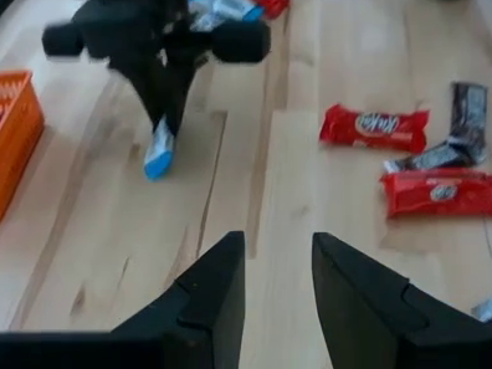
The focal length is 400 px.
**Question:** From the camera's view, which side of the red wrapper at pixel (352,127) should you push, left or right, to slide it toward the dark brown candy bar at pixel (470,93)?
**Answer:** left

**Question:** Is the dark brown candy bar at pixel (470,93) neither left of the centre nor in the exact middle of the photo?
**Answer:** yes

